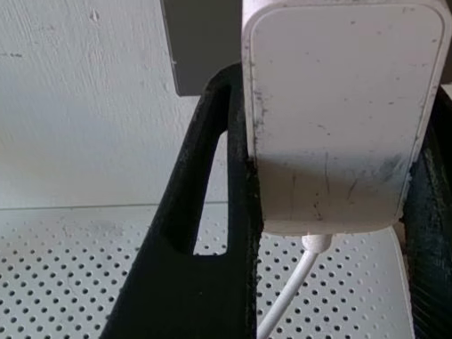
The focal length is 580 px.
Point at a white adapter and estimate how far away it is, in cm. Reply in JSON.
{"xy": [346, 16], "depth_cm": 8.3}
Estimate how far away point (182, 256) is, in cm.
8.1
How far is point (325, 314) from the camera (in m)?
0.202
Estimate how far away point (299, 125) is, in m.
0.098
